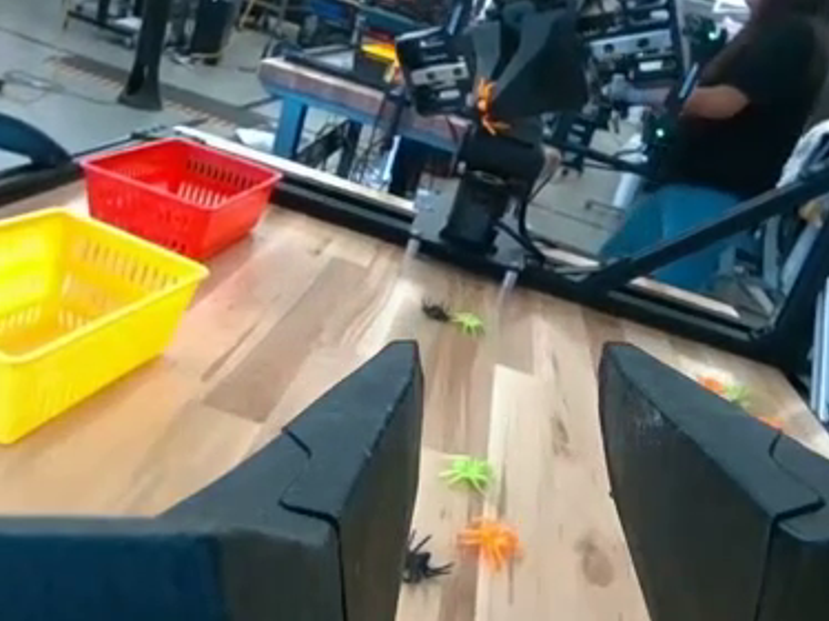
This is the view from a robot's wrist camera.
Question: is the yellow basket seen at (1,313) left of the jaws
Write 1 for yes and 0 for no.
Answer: 1

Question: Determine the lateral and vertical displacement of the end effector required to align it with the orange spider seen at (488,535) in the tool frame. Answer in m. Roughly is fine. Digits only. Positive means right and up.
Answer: (0.01, -0.21)

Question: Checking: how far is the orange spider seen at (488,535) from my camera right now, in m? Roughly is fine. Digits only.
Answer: 0.38

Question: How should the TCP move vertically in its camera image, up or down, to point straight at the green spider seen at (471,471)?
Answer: down

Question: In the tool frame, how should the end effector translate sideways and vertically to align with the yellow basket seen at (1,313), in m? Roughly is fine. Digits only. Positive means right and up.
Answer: (-0.27, -0.12)

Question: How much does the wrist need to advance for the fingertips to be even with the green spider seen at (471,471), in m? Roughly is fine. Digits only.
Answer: 0.26

